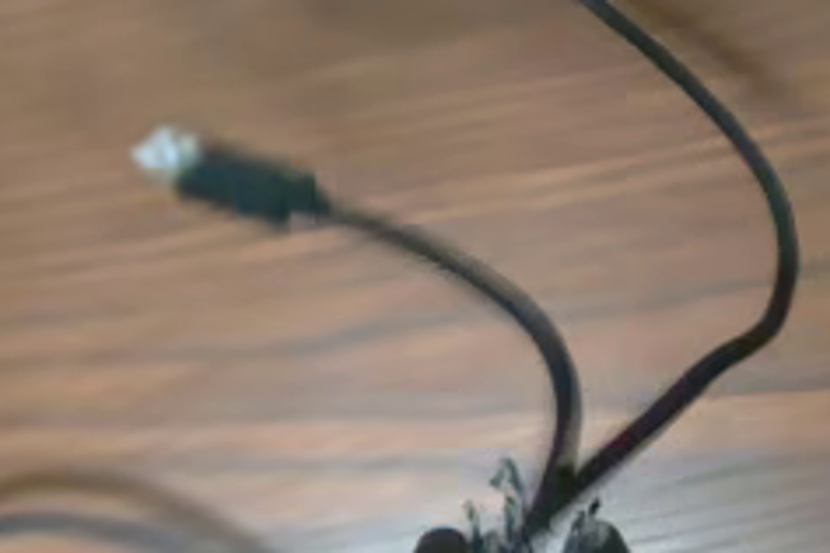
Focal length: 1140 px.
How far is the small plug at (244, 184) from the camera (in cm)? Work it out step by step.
Physical size ≈ 5.9 cm
Endpoints: (135, 147), (327, 213)
Apparent size = √((327 - 135)² + (213 - 147)²) = 203 px
Depth = focal length · physical size / apparent size = 1140 · 5.9 / 203 = 33.1 cm
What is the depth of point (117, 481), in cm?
32.3
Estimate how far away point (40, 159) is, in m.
0.328
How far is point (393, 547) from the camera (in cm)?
31.3
